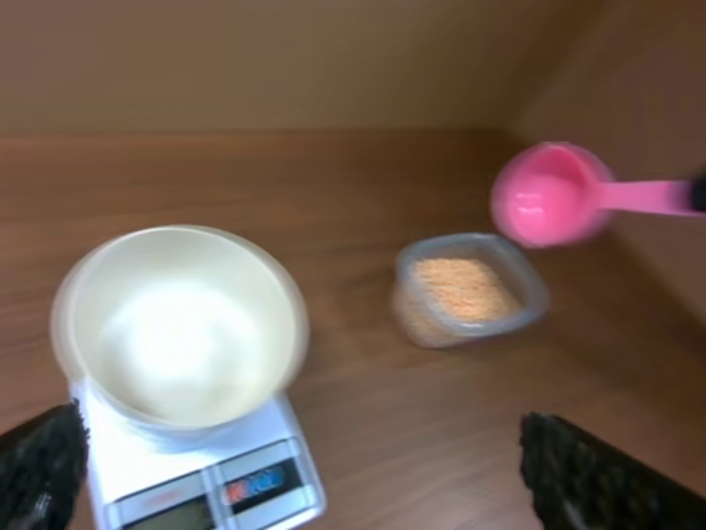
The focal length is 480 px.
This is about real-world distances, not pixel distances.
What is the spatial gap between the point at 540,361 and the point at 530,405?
0.229ft

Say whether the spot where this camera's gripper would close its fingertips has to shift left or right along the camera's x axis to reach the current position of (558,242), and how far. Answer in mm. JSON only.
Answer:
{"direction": "right", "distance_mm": 159}

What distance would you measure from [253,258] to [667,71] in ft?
2.46

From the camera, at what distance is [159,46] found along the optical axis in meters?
0.52

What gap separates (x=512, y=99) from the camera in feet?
2.98

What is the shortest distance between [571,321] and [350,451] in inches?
15.03

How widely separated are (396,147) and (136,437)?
0.60 metres

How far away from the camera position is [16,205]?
0.45 metres

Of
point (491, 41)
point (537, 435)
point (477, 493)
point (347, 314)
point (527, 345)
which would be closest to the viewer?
point (537, 435)

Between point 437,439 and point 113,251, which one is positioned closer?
point 113,251

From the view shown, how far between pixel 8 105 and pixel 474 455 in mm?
602

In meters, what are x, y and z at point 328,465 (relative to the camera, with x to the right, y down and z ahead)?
(-0.021, 0.171, 0.404)

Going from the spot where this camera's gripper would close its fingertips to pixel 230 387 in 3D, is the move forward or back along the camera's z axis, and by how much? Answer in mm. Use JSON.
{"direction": "forward", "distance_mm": 274}

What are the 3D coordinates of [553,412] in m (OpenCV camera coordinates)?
(0.218, 0.162, 0.538)

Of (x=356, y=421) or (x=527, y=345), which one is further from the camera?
(x=527, y=345)

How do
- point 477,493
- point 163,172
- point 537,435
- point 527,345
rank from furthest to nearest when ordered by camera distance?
point 527,345 > point 163,172 > point 477,493 > point 537,435

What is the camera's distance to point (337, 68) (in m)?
0.66

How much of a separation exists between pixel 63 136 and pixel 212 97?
18.4cm

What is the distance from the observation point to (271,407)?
39.3 cm

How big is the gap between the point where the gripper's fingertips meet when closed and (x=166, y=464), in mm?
293

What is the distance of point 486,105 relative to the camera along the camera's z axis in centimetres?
89.1

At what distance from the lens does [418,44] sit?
0.70 meters

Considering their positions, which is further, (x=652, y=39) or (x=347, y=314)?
(x=652, y=39)

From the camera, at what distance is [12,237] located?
0.43 metres

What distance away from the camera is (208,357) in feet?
1.24

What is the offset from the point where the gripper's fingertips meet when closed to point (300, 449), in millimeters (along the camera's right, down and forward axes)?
(-34, 115, 288)

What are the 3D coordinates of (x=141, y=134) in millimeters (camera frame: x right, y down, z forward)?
(-267, -165, 583)
